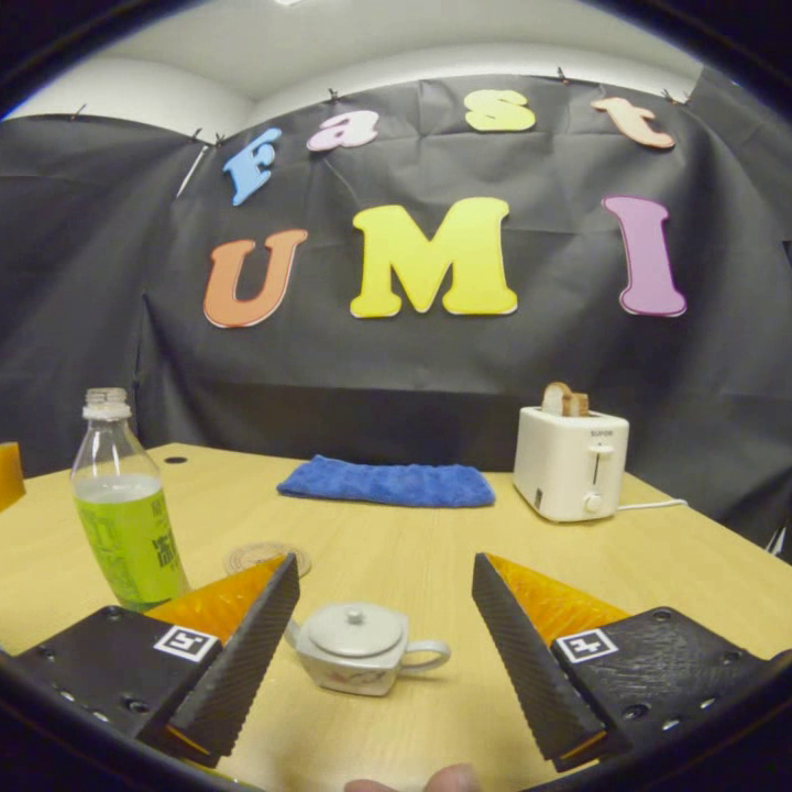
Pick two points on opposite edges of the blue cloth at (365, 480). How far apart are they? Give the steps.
True size: about 35.1 cm
Edge pixels: (290, 475), (491, 489)
Size in pixels = sqrt((491 - 290)^2 + (489 - 475)^2) = 201 px
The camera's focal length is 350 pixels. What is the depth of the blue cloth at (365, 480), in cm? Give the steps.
Distance = focal length * true size / size in pixels = 350 * 35.1 / 201 = 61.1 cm
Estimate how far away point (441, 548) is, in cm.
38.2
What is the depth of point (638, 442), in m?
0.593
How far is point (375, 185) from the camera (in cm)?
74.9
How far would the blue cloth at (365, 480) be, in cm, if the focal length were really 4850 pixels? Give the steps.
Distance = focal length * true size / size in pixels = 4850 * 35.1 / 201 = 846.9 cm
